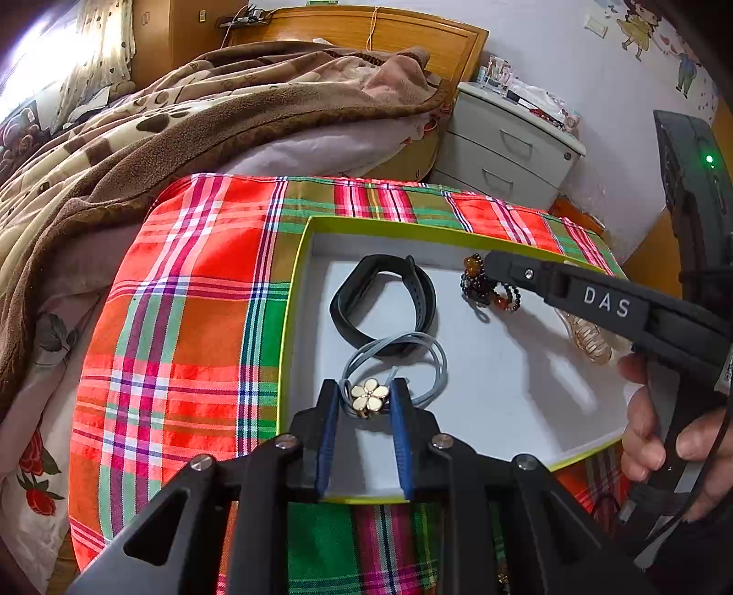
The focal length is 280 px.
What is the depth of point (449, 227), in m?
0.219
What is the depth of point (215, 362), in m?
0.133
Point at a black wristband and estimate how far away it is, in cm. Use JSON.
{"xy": [416, 279], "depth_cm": 16.4}
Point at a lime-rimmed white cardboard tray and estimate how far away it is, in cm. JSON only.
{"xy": [522, 389], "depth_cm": 15.1}
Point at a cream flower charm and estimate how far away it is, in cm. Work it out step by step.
Position in the image: (370, 397)
Edge pixels: (363, 384), (376, 412)
Span in the image = sqrt((376 - 363)**2 + (412 - 384)**2) = 31 px
Real span ~ 1.4 cm
Distance = focal length * real span / span in the image = 280 * 1.4 / 31 = 12.6 cm
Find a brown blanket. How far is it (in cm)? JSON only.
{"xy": [240, 98], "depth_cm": 29.9}
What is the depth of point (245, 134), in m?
0.300
